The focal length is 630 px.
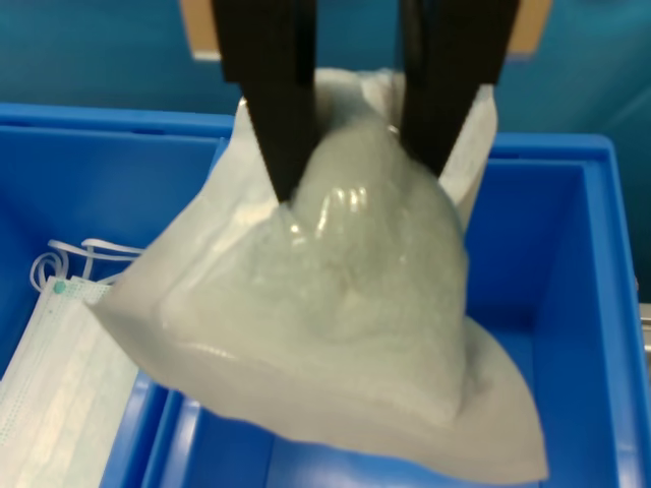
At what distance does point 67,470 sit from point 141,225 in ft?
0.411

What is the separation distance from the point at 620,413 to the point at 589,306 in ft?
0.146

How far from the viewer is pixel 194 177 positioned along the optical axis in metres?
0.296

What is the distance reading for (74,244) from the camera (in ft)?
1.192

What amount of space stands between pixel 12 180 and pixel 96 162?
0.056 meters

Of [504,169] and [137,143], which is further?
[137,143]

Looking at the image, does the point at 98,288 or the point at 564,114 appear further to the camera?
the point at 564,114

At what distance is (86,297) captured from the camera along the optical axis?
359mm

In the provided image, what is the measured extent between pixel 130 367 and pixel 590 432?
0.737 feet

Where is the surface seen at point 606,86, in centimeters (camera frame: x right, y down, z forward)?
(18.6, -10.4, 42.3)

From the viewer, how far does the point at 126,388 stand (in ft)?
1.063

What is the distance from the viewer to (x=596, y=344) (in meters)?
0.216

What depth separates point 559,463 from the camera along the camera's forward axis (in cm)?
25.9

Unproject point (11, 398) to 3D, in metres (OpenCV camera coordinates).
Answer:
(-0.162, 0.080, 0.325)

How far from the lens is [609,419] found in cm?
19.7

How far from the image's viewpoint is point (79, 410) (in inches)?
12.50

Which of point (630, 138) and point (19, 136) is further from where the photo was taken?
point (630, 138)
